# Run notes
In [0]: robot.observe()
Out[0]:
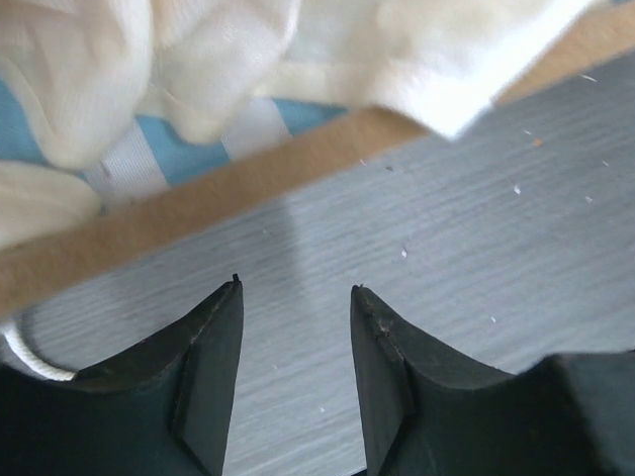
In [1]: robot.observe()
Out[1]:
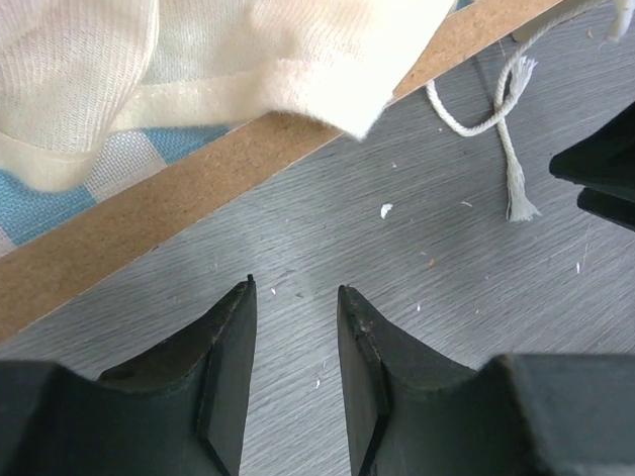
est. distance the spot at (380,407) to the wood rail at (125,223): 5.5 cm
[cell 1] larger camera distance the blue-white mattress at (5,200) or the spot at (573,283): The spot at (573,283)
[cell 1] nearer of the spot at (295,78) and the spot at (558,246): The spot at (295,78)
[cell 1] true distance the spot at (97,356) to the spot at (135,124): 11.9 cm
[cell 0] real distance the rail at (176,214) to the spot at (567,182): 24.5 cm
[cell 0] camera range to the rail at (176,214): 10.0 cm
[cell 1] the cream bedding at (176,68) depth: 10.2 cm
